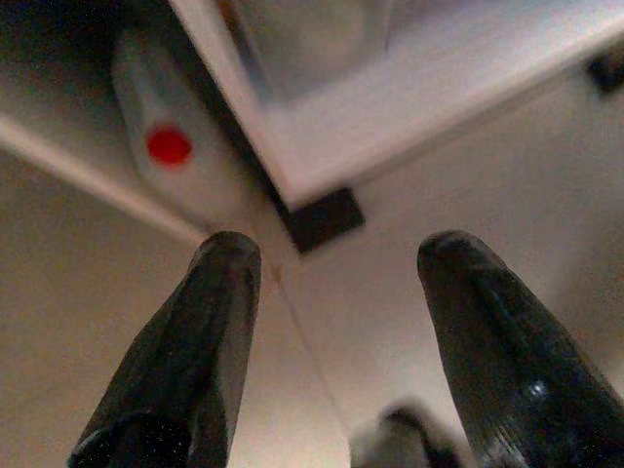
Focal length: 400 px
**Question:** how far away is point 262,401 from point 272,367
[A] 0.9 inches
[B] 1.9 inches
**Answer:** B

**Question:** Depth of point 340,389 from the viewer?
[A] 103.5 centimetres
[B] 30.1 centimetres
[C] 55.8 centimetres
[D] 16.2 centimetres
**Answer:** C

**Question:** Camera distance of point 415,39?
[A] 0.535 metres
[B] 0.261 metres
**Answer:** A

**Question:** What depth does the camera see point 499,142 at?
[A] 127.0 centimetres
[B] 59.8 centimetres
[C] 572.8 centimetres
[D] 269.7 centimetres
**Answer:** B

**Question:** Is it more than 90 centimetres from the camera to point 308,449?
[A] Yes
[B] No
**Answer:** B

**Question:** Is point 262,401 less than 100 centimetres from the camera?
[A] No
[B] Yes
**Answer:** B

